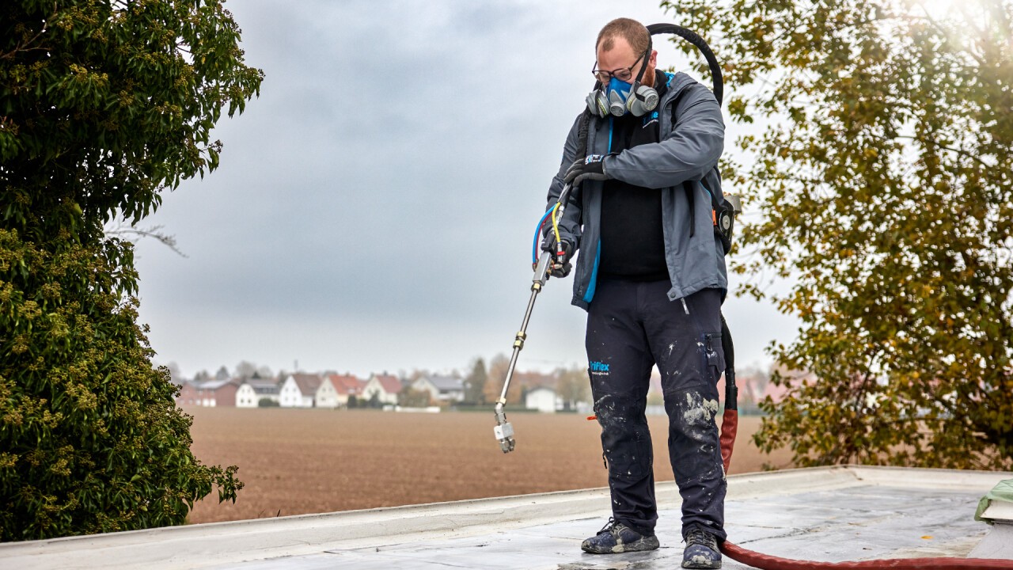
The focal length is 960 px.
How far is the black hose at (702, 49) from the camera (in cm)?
347.1
